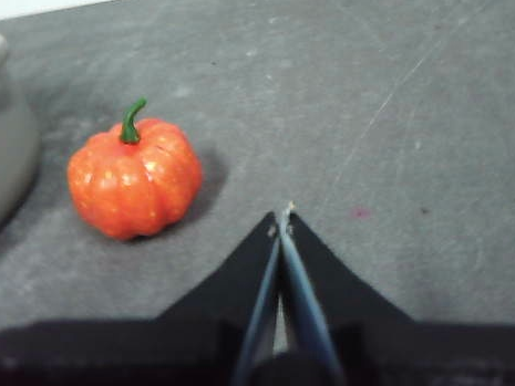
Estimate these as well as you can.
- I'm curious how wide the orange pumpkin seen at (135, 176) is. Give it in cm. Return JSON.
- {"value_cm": 7.8}
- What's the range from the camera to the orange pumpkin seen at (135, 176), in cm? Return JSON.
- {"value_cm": 29.2}
